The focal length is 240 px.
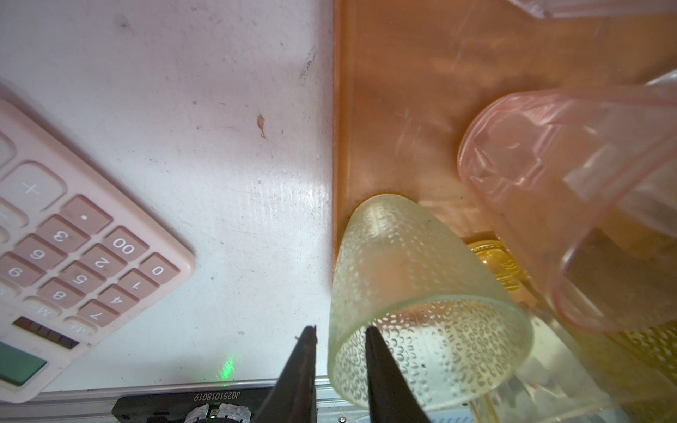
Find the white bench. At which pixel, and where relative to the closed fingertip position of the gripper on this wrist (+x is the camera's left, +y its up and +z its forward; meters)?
[182,109], offset (0.075, 0.095, 0.021)

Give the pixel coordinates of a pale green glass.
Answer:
(413, 270)

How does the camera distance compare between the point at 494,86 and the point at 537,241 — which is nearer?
the point at 537,241

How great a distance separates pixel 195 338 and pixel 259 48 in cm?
21.4

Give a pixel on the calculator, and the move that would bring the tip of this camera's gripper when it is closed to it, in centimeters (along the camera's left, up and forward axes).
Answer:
(73, 238), offset (14.1, 3.6, 3.2)

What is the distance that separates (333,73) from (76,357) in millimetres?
237

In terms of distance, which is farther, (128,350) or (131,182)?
(128,350)

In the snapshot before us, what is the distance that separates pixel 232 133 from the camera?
122mm

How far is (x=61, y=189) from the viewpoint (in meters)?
0.116

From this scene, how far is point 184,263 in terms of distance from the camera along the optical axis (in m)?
0.146

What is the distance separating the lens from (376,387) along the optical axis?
0.067 meters

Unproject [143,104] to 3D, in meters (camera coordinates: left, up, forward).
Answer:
(0.093, 0.046, 0.113)

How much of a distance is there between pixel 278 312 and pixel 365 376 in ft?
0.365

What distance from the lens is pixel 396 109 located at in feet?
0.386

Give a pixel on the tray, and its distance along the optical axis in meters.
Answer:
[402, 91], 0.114 meters

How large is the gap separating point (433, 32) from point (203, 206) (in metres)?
0.146

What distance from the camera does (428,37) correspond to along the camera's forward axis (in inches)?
4.09

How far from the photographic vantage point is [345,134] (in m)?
0.121

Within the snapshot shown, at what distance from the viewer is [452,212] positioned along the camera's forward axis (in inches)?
5.92

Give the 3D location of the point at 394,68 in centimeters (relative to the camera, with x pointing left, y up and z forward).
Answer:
(-2.5, 6.0, 10.9)

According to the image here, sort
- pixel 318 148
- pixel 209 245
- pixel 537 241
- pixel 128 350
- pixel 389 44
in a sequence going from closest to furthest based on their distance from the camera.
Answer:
pixel 537 241 < pixel 389 44 < pixel 318 148 < pixel 209 245 < pixel 128 350
